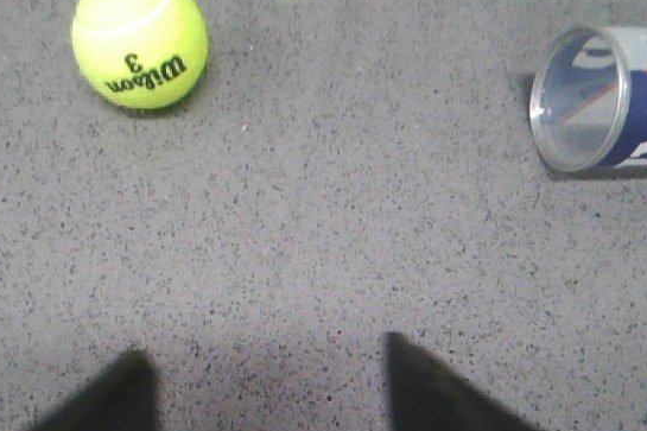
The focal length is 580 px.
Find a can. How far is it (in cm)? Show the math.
Position in the image: (590, 94)
Edge pixels: (589, 26), (589, 168)
Size in pixels = 168 − 26 = 142 px
Physical size ≈ 7.3 cm
Depth = focal length × physical size ÷ size in pixels = 580 × 7.3 ÷ 142 = 29.8 cm
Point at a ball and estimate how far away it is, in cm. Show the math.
Position in the image: (139, 43)
Edge pixels: (74, 51), (207, 51)
Size in pixels = 207 − 74 = 133 px
Physical size ≈ 6.5 cm
Depth = focal length × physical size ÷ size in pixels = 580 × 6.5 ÷ 133 = 28.3 cm
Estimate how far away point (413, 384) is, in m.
0.107
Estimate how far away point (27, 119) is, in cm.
31.6
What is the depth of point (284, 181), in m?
0.314
